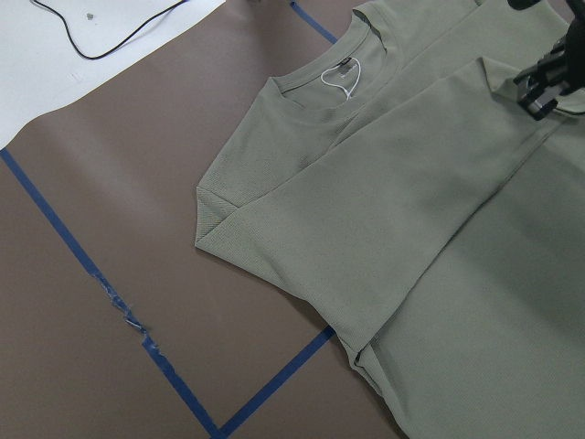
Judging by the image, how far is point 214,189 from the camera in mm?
463

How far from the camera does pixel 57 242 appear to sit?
443 mm

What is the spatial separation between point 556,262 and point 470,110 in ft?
0.64

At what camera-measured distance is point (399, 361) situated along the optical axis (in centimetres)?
40.0

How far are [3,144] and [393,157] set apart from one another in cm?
54.5

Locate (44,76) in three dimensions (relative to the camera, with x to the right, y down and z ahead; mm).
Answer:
(-384, -225, 654)

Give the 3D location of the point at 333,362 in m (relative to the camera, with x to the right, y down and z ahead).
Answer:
(0.038, 0.132, 0.399)

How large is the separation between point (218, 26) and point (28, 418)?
48.8 cm

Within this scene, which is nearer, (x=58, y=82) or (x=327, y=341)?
(x=327, y=341)

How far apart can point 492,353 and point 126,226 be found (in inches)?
15.23

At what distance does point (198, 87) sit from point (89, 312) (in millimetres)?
286

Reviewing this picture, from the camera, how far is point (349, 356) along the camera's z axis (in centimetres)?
39.4

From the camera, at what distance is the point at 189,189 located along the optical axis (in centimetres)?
46.8

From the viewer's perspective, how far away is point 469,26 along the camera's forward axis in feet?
1.81

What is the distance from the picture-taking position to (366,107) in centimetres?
50.4

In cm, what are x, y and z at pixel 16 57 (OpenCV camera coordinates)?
(-43.7, -26.1, 66.8)

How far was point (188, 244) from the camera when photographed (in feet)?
1.46

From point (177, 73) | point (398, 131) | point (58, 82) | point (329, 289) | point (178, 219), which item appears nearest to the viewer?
point (329, 289)

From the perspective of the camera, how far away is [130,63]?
66.5 centimetres

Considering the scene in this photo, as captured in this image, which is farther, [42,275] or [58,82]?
[58,82]

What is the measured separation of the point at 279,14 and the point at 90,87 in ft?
1.02

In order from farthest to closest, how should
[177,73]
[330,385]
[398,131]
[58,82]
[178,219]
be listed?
[58,82]
[177,73]
[398,131]
[178,219]
[330,385]
